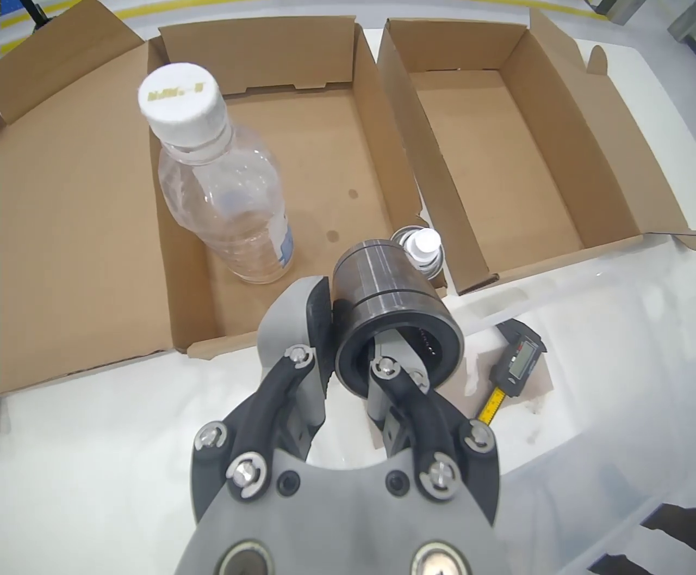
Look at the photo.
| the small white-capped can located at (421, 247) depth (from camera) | 16.8 centimeters |
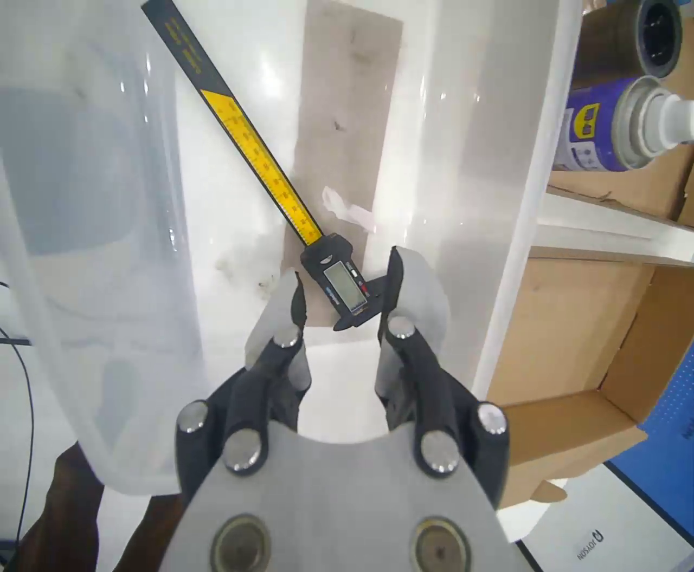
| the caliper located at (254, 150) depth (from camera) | 15.3 centimeters |
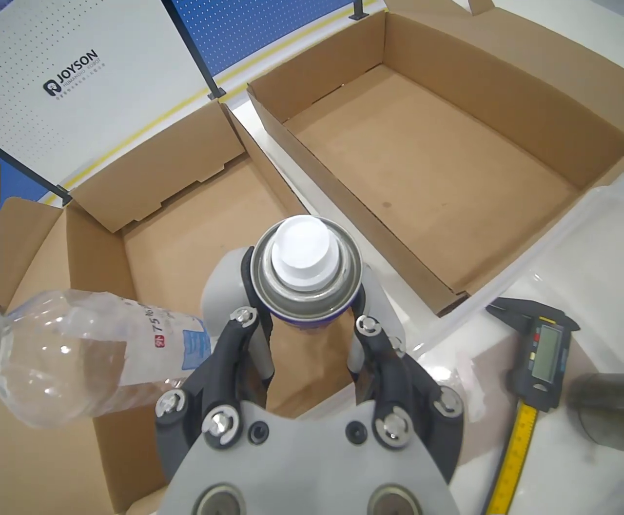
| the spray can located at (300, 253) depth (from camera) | 8.9 centimeters |
